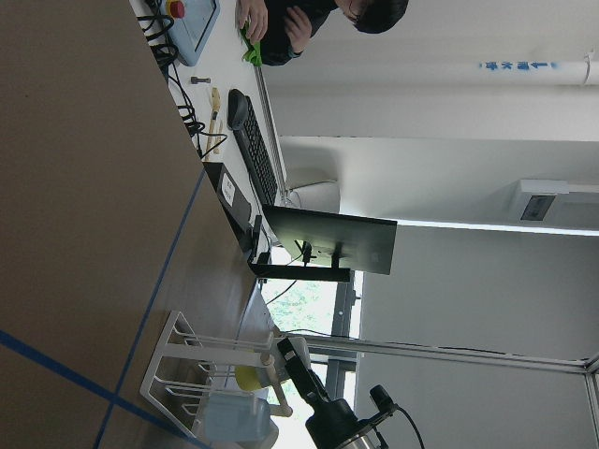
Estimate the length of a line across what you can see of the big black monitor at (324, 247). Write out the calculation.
Actual span ≈ 30.8 cm
Edges: (280, 242), (391, 255)
Span in pixels = √((391 - 280)² + (255 - 242)²) = 112 px
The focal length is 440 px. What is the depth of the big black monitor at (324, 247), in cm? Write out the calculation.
Depth = focal length · actual span / span in pixels = 440 · 30.8 / 112 = 121.0 cm
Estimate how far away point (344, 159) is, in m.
2.50
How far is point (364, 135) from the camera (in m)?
2.34
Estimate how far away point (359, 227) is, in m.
1.01
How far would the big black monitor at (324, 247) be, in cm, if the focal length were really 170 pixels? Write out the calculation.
Depth = focal length · actual span / span in pixels = 170 · 30.8 / 112 = 46.8 cm
